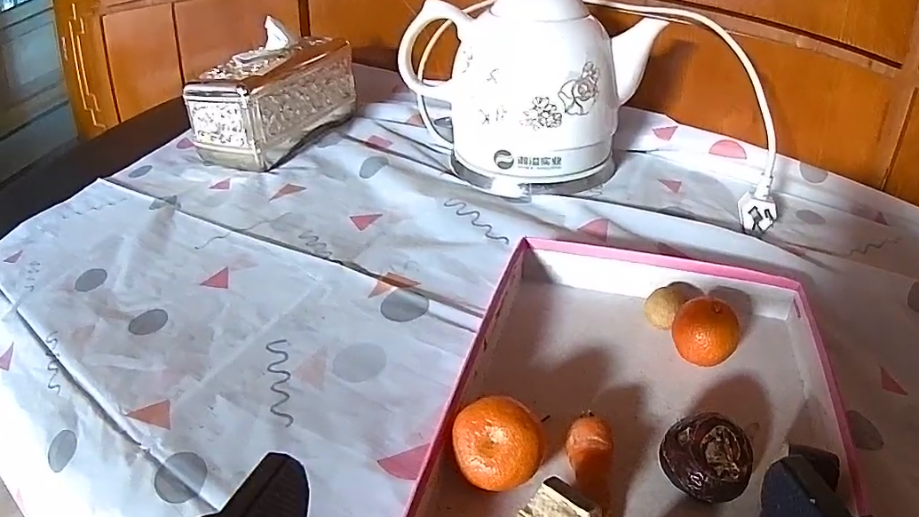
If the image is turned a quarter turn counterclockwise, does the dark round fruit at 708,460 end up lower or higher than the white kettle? higher
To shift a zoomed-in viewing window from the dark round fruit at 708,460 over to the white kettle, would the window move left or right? left
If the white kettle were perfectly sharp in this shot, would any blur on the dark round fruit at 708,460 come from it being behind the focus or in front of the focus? in front of the focus
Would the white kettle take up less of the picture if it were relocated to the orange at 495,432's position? no
